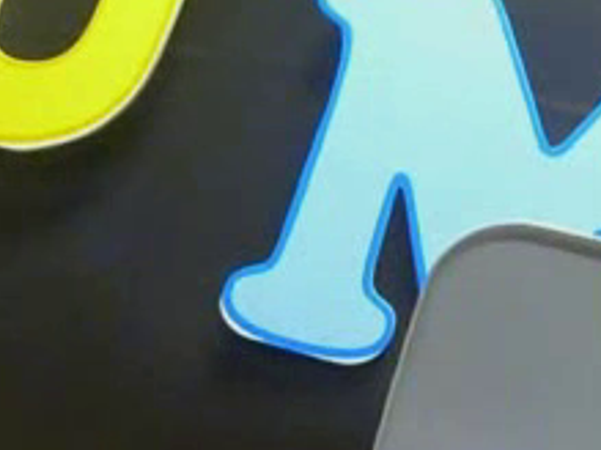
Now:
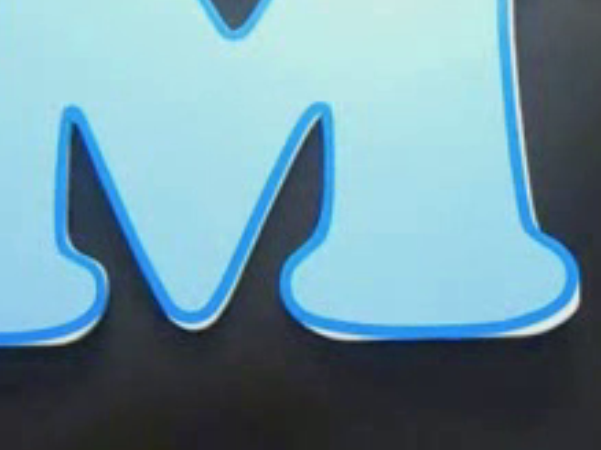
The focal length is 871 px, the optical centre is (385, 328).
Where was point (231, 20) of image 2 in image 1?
[551, 137]
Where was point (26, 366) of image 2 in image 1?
[305, 369]
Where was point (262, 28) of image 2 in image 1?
[575, 152]
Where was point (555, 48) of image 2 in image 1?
out of view
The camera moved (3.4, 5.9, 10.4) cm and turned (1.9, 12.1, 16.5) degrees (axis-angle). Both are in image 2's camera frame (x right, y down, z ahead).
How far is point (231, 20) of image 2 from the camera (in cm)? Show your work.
Same point in image 1: (551, 137)
Lens distortion: too large to triangulate
Depth by eye: about 42.6 cm
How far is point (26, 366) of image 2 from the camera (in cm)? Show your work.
Same point in image 1: (305, 369)
Lens distortion: too large to triangulate
Depth by eye: about 44.0 cm
